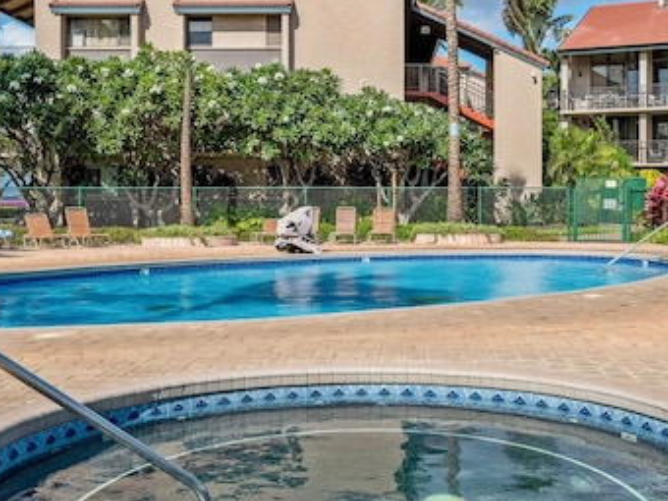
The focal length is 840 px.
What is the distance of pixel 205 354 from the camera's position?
7.52 metres

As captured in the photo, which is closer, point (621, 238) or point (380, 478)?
point (380, 478)

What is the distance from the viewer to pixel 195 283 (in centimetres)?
1573

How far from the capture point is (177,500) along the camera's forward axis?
497cm

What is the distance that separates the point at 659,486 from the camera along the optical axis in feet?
16.2

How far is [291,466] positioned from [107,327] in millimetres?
4169

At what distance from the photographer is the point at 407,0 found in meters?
27.8

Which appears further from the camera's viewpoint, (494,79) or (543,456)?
(494,79)

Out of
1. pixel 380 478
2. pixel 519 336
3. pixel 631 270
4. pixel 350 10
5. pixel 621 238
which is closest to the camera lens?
pixel 380 478

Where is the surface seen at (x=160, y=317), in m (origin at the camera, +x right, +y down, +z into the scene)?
(-2.47, 0.94, 12.28)

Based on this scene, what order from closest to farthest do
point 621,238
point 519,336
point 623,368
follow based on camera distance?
point 623,368 → point 519,336 → point 621,238

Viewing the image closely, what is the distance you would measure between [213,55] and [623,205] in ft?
44.3

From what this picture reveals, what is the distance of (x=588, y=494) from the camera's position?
4.95 m

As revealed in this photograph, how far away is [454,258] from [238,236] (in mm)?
6028

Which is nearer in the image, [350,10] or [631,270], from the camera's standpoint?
[631,270]

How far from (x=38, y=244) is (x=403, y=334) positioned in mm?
14634

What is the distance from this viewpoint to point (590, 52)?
36.2 meters

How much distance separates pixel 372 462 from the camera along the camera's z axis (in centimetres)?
556

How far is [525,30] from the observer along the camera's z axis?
4789cm

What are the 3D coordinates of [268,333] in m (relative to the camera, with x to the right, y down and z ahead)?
(-0.66, 0.83, 8.70)

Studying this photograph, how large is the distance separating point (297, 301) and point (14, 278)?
17.5 feet

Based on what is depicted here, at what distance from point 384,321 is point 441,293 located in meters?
5.44

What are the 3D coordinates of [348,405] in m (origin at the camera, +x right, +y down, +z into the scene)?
(0.12, 1.19, 6.56)
